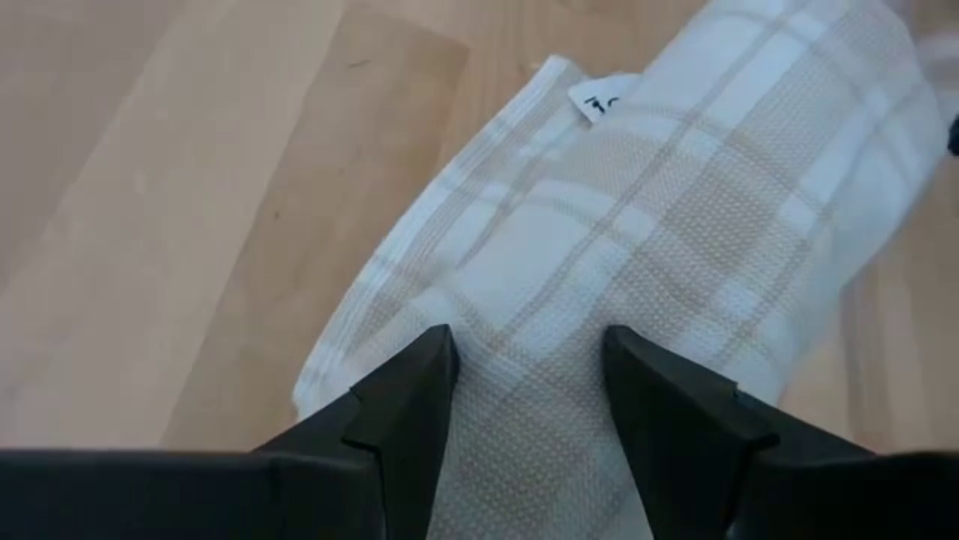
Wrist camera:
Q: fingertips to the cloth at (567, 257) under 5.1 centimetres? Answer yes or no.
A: Yes.
